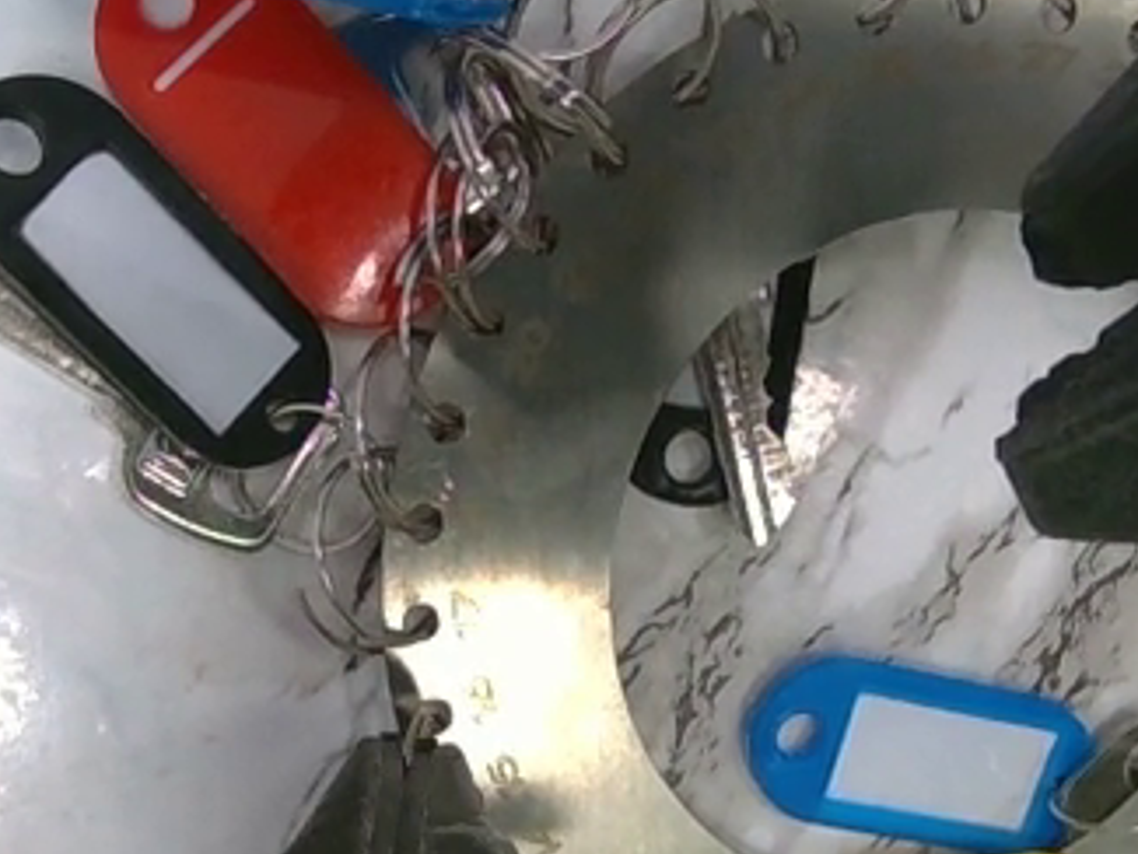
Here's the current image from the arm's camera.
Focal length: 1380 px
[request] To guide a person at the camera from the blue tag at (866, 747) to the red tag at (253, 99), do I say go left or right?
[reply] left
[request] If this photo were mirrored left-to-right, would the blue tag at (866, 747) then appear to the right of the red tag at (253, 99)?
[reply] no
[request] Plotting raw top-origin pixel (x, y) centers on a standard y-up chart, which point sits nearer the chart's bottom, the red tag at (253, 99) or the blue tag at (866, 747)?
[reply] the red tag
